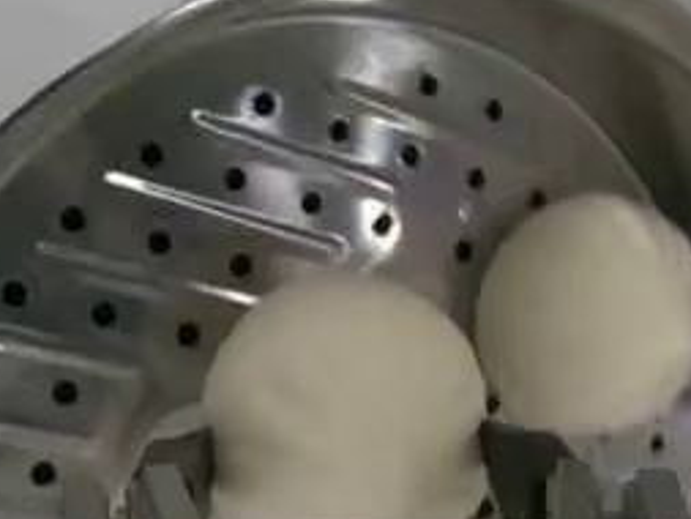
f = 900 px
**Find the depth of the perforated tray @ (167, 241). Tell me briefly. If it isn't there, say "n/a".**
Close to 25.0 cm.

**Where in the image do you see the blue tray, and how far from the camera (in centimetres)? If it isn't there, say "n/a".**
n/a

